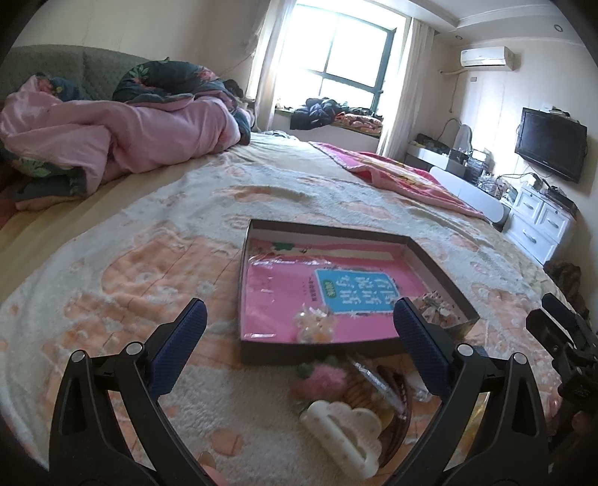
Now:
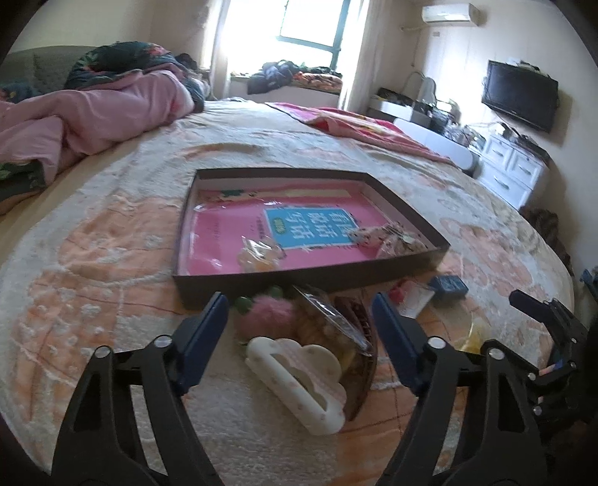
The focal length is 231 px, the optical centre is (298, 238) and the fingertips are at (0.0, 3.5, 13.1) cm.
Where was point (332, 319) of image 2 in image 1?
[377, 387]
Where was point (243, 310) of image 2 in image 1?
[303, 376]
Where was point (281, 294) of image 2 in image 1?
[337, 363]
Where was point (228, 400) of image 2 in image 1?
[280, 449]
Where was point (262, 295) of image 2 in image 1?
[320, 363]
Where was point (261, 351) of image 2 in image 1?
[320, 413]
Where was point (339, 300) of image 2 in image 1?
[383, 369]
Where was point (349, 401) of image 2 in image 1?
[382, 453]
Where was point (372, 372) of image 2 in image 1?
[404, 431]
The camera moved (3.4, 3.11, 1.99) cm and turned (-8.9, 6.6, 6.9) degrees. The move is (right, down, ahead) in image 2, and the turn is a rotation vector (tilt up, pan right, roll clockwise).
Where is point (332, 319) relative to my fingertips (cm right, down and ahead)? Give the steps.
In image 1: (377, 387)
Lens distortion: too large to triangulate
Estimated depth ≈ 13.9 cm
Right of the camera ≈ 2.2 cm
Down from the camera ≈ 5.1 cm
Offset = (right, down, depth) - fingertips = (2.2, 5.1, 13.9) - (0.0, 3.5, 13.1) = (2.2, 1.6, 0.8) cm
Is that point where the fingertips would close? maybe
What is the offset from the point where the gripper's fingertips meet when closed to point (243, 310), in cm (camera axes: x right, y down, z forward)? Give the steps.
In image 1: (303, 376)
Lens distortion: too large to triangulate
Estimated depth ≈ 14.9 cm
Right of the camera ≈ -3.7 cm
Down from the camera ≈ 4.9 cm
Offset = (right, down, depth) - fingertips = (-3.7, 4.9, 14.9) - (0.0, 3.5, 13.1) = (-3.7, 1.4, 1.8) cm
Is that point where the fingertips would close? no
